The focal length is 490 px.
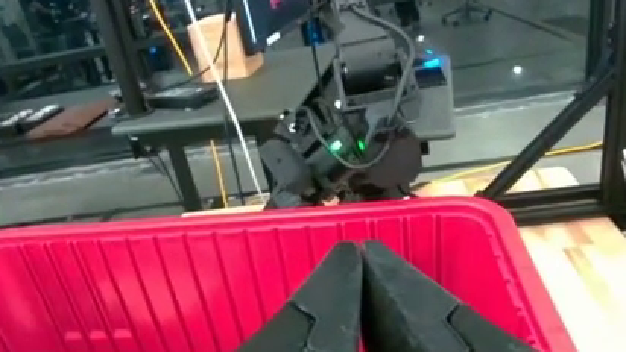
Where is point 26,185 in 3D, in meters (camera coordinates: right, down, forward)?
(-1.998, 0.069, 3.416)

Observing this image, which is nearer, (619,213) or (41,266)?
(41,266)

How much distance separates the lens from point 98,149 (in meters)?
3.396

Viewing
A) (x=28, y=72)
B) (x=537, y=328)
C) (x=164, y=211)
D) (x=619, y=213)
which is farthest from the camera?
(x=28, y=72)

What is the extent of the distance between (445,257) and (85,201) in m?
2.946

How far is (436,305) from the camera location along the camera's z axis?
0.238ft

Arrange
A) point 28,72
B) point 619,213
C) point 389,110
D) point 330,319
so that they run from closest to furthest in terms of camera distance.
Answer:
point 330,319, point 389,110, point 619,213, point 28,72

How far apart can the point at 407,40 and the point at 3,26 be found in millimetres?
3614

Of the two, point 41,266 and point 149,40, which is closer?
point 41,266

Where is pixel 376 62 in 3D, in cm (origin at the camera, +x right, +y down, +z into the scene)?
(6.8, -12.3, 53.4)

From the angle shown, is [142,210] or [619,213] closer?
[619,213]

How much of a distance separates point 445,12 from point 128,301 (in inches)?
130.34

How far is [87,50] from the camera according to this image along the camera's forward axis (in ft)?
10.842

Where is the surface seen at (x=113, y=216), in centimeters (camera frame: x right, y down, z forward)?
(-113.0, 22.8, 277.8)

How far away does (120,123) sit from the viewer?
3.750 ft

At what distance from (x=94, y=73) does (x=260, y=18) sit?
282.4cm

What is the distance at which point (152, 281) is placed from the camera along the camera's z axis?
1.750ft

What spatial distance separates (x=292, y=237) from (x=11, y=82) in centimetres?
366.0

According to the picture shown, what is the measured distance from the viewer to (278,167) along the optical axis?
553mm

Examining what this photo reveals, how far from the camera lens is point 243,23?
0.921 metres

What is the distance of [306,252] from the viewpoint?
50.4cm

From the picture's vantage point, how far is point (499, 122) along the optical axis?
3.186m

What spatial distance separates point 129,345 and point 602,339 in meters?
0.544
